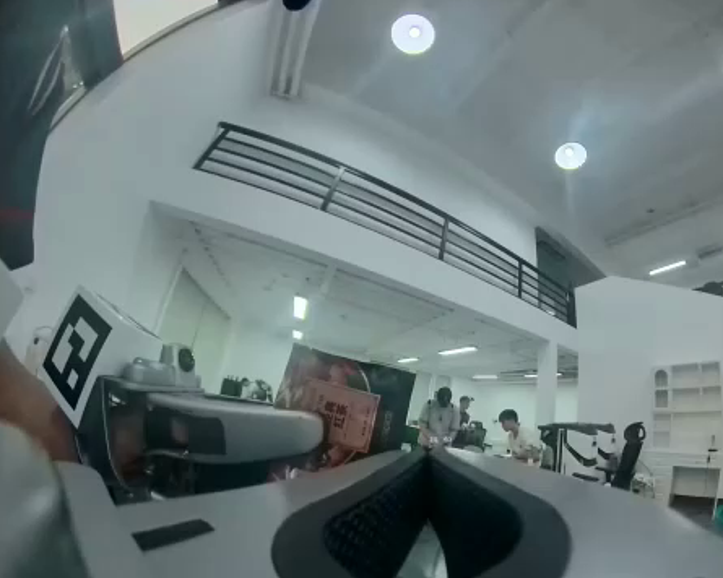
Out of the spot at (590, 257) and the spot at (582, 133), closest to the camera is the spot at (582, 133).
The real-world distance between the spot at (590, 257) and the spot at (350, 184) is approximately 20.9 feet.
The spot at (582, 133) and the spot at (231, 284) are 25.2 feet apart.
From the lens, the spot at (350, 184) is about 10.8 feet away.
